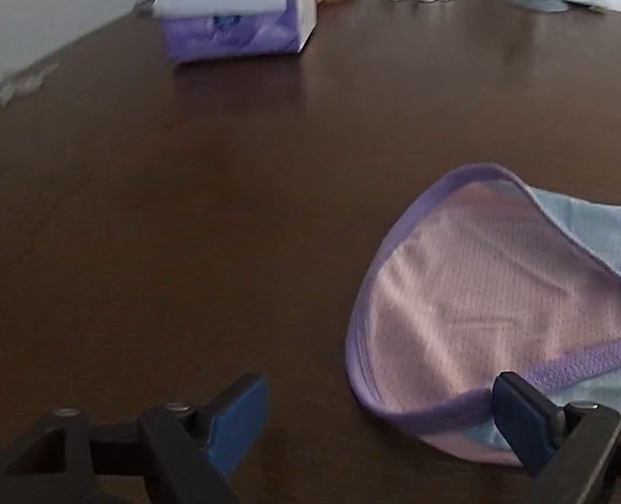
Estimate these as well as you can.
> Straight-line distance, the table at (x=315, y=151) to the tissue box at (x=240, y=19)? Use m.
0.207 meters
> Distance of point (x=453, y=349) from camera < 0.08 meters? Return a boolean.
False
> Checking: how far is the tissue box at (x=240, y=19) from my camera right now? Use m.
0.448 meters
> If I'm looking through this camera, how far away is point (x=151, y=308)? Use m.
0.244 meters
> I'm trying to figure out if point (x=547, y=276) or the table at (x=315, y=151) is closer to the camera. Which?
Point (x=547, y=276)
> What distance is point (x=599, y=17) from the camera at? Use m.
0.559 meters
